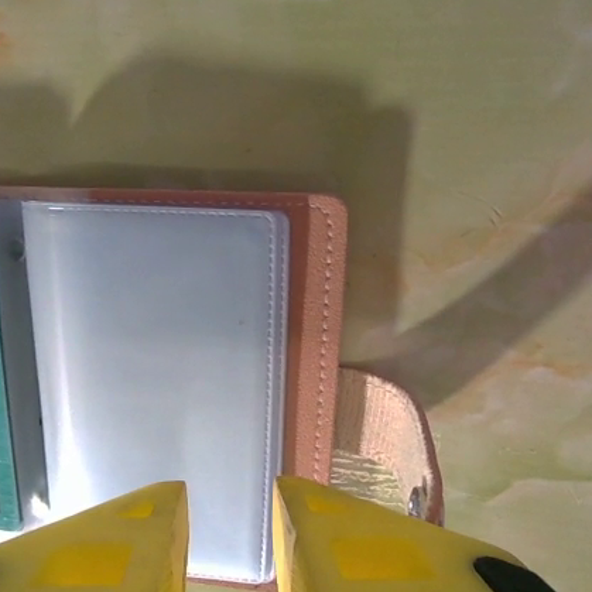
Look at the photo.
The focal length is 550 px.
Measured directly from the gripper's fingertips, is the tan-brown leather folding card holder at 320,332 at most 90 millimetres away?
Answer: Yep.
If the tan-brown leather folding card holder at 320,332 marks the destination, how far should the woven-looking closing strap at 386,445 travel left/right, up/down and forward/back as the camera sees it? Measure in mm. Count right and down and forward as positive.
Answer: [-17, -28, -7]
